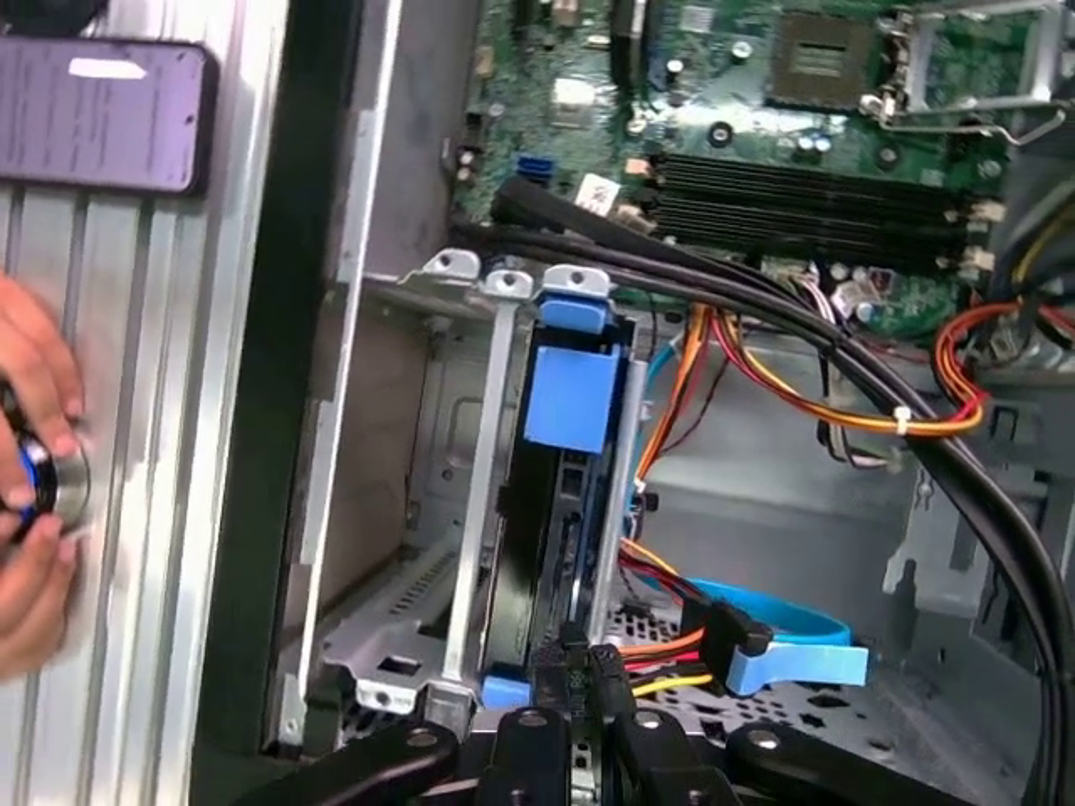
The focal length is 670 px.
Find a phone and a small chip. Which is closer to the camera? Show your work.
Phone: at (98, 113), depth ≈ 34.6 cm
Small chip: at (818, 74), depth ≈ 29.6 cm
Compare the depths: 29.6 < 34.6
Closer to the camera: small chip
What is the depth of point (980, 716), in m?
0.251
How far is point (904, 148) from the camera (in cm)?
29.5
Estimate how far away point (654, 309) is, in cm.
31.6
